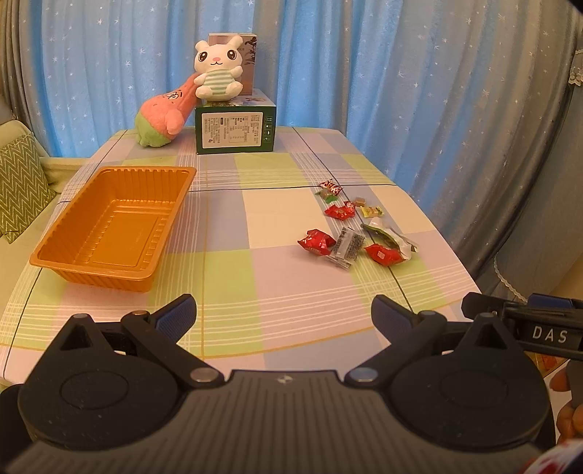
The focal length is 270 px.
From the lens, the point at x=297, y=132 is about 859 millimetres away.
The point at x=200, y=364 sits 63 millimetres from the camera.
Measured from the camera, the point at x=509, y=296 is 919 millimetres away.
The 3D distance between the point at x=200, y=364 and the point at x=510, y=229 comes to 1544 millimetres.
